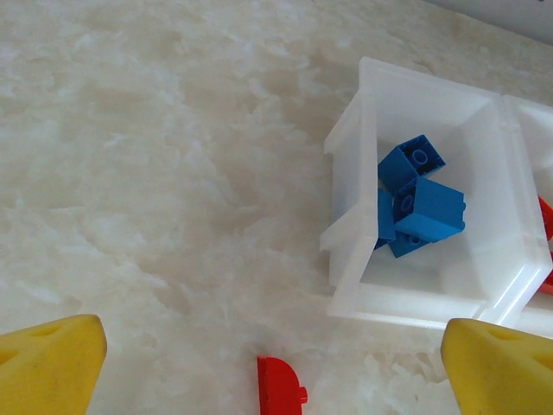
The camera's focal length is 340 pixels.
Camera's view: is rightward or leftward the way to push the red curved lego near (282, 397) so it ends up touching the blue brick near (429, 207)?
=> Rightward
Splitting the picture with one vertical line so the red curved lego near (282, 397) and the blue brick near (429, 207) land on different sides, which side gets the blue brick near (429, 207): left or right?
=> Right
